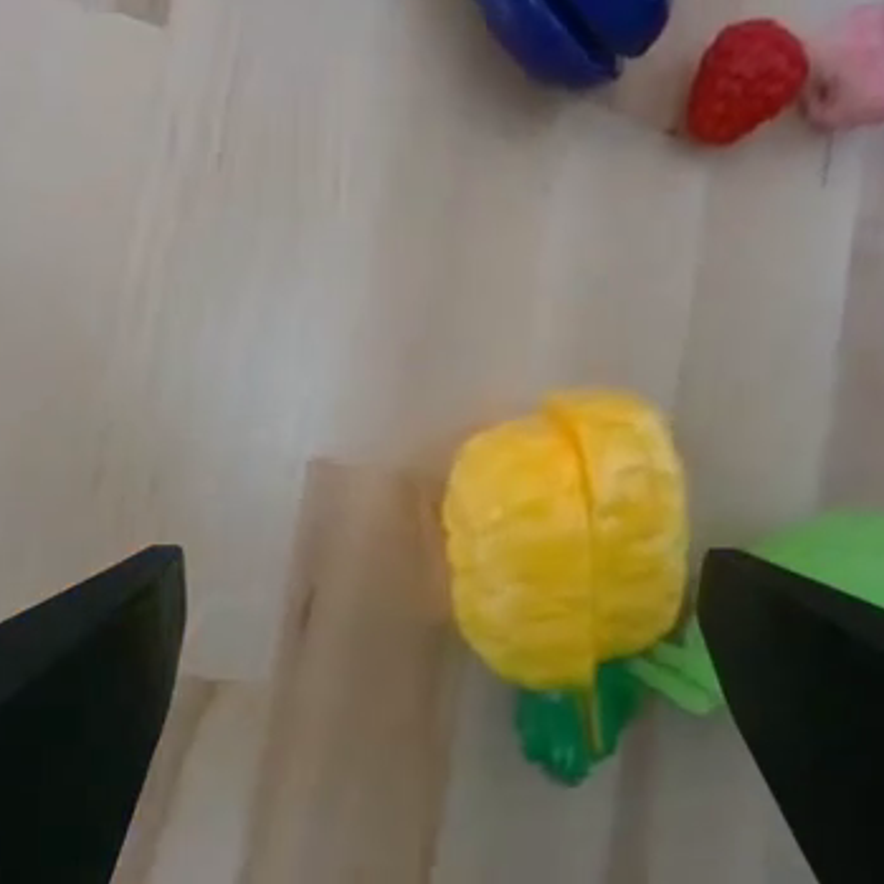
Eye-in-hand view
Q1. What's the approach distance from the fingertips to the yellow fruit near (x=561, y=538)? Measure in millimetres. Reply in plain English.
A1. Along where the gripper points, the separation between its tips and the yellow fruit near (x=561, y=538) is 43 millimetres.

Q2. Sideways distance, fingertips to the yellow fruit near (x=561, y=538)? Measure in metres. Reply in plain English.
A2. In the left-right direction, the yellow fruit near (x=561, y=538) is displaced from the claw by 0.025 metres right.

